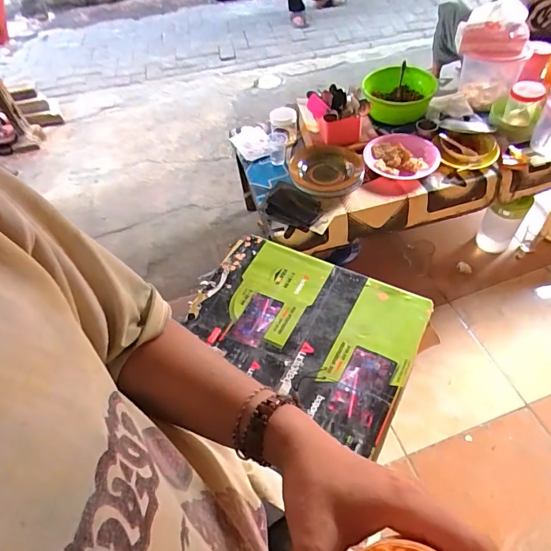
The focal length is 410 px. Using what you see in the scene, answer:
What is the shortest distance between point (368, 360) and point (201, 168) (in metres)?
1.504

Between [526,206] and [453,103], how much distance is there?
17.06 inches

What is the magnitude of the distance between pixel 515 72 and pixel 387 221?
0.710 metres

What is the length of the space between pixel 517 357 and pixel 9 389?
4.852 feet

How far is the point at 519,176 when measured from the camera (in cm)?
128.2

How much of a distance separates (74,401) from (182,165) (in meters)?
2.042

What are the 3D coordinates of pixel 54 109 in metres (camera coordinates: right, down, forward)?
(-1.310, -0.985, 2.443)

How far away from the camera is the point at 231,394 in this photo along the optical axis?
0.301 metres

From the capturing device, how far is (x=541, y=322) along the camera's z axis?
136.9 centimetres

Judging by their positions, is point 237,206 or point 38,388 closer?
point 38,388

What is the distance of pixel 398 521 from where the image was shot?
0.224 m

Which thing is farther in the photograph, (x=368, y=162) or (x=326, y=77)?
(x=326, y=77)

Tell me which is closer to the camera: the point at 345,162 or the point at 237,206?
the point at 345,162

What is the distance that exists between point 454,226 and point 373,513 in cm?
145.7

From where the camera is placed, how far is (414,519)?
22.2 centimetres

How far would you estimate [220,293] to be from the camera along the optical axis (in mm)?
1016

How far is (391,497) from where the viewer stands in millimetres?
231

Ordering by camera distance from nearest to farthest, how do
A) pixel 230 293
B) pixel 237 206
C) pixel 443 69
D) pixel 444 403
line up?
pixel 230 293 → pixel 444 403 → pixel 237 206 → pixel 443 69

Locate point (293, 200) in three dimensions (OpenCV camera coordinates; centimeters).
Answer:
(5.5, -23.1, 127.7)

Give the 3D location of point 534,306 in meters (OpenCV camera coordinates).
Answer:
(0.889, 0.107, 1.418)

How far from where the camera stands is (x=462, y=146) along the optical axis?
1.302 meters

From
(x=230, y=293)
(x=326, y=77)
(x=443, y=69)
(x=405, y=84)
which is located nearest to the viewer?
(x=230, y=293)

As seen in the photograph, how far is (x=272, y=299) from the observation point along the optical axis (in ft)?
3.272
